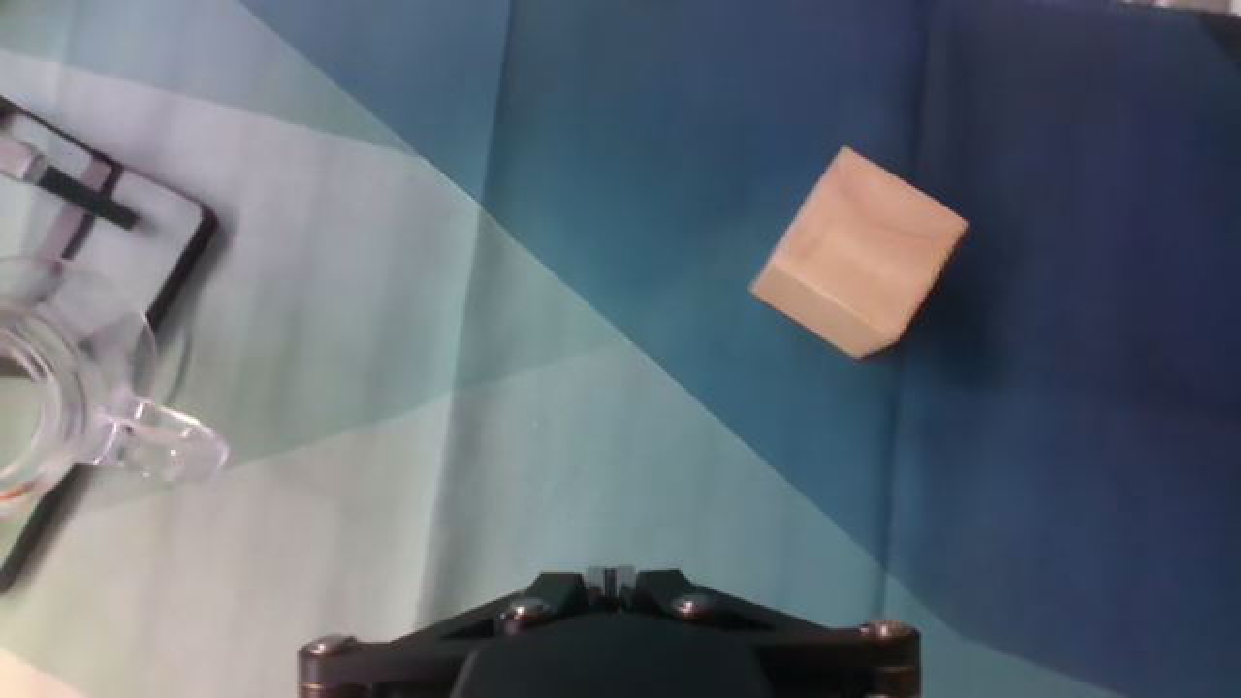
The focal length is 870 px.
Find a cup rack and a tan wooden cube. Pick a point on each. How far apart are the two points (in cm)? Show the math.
Cup rack: at (202, 218), depth ≈ 40.8 cm
Tan wooden cube: at (859, 253), depth ≈ 35.9 cm
Gap in the image plane ≈ 29.3 cm
Depth gap = 40.8 - 35.9 = 4.9 cm
Distance = √(gap in the image plane² + depth gap²) = √(29.3² + 4.9²) = 29.7 cm
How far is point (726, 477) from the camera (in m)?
0.404
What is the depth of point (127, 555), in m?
0.393
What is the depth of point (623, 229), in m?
0.421
